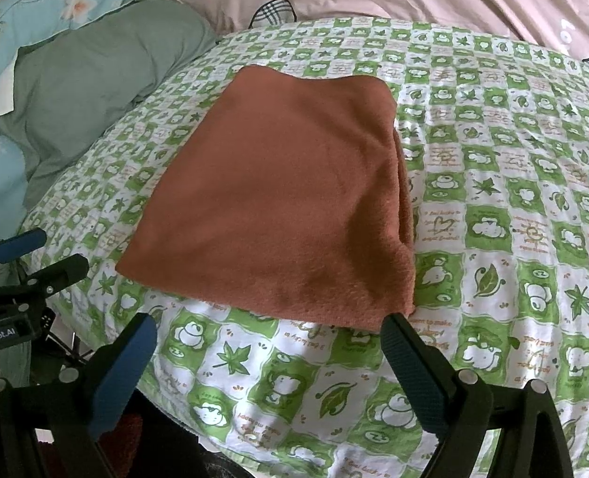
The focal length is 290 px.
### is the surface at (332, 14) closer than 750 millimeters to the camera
Yes.

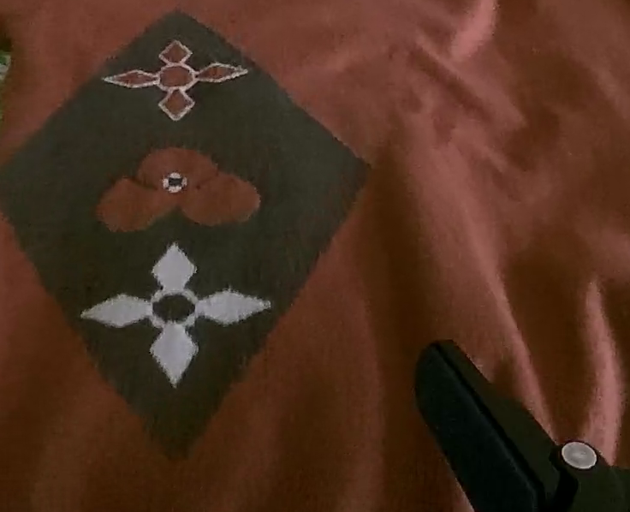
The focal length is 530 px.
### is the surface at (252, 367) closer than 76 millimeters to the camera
No.

